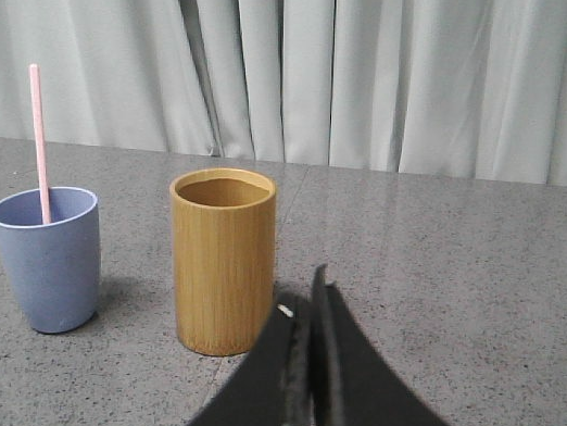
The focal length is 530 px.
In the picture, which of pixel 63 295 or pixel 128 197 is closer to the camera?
pixel 63 295

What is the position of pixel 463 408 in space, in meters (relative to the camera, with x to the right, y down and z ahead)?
(0.129, 0.139, 0.390)

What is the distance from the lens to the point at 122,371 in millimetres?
421

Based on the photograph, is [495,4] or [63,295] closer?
[63,295]

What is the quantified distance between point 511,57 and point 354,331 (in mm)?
731

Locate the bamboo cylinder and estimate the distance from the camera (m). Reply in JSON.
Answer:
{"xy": [224, 260], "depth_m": 0.395}

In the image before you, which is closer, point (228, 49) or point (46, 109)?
point (228, 49)

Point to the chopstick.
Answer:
(38, 139)

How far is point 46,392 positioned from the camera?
401 mm

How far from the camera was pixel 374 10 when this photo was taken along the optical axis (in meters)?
0.739

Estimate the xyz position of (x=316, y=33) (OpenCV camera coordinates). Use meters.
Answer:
(0.047, -0.255, 0.748)

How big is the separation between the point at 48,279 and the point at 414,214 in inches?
17.17

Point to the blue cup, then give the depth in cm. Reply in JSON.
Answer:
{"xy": [50, 258], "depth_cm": 41.7}

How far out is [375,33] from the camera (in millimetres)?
755

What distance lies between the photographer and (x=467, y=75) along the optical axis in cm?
75.2

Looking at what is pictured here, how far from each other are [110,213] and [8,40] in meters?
0.406

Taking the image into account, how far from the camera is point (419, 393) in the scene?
0.402m

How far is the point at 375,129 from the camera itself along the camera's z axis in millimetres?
812

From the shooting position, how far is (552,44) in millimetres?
698

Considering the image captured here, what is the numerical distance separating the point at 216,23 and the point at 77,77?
10.22 inches
